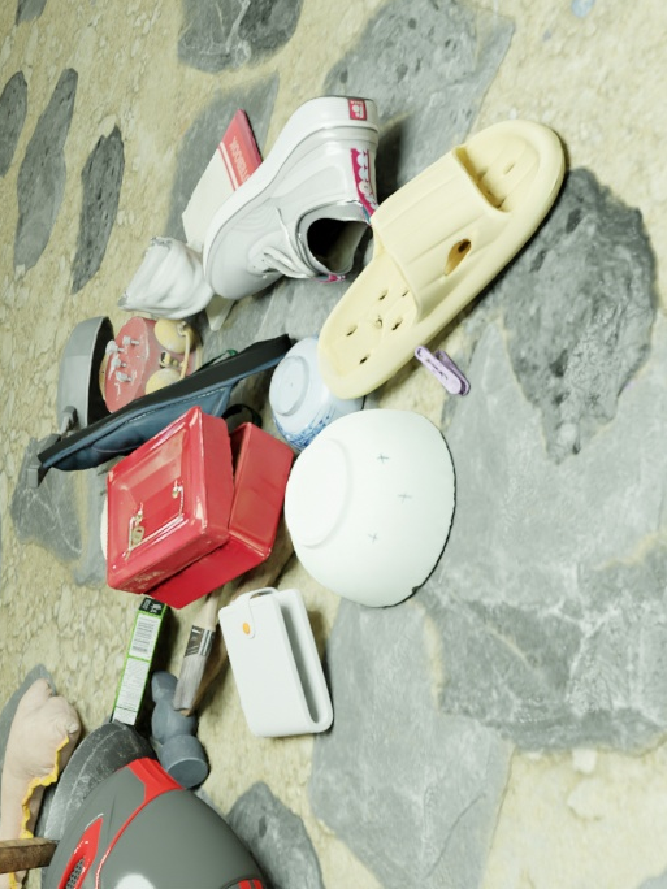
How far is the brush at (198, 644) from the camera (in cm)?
106.6
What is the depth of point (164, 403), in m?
1.071
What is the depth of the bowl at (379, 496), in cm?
90.5
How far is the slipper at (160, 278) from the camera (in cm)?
127.5
